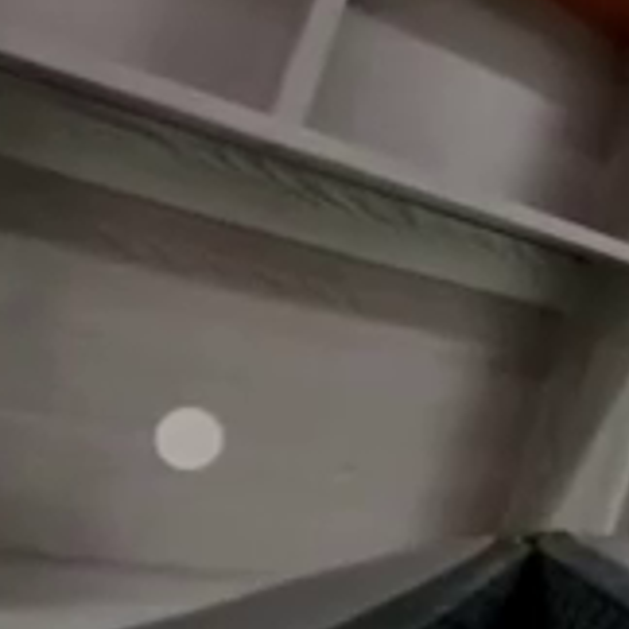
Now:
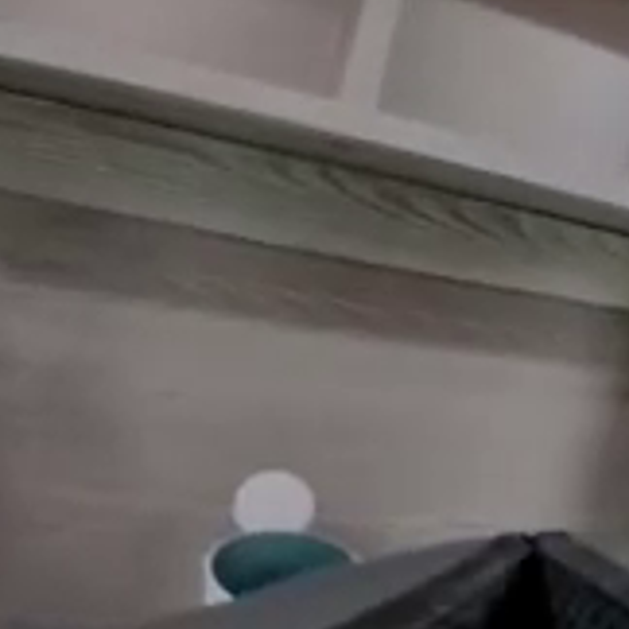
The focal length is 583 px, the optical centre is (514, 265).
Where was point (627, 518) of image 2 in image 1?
[492, 477]
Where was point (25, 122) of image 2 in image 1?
[5, 94]
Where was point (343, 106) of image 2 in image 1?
[277, 121]
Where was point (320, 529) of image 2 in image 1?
[226, 462]
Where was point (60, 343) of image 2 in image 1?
[16, 287]
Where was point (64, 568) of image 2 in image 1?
[0, 486]
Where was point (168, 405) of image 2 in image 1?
[106, 347]
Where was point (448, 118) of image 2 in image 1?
[362, 124]
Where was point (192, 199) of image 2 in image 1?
[143, 174]
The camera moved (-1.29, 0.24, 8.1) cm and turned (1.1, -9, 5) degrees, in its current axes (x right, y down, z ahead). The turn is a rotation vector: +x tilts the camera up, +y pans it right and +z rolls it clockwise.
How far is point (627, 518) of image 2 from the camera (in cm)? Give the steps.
In image 1: (492, 477)
Lens distortion: too large to triangulate
Depth ~ 44.4 cm
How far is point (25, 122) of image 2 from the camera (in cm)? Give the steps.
In image 1: (5, 94)
Lens distortion: too large to triangulate
Depth ~ 25.4 cm
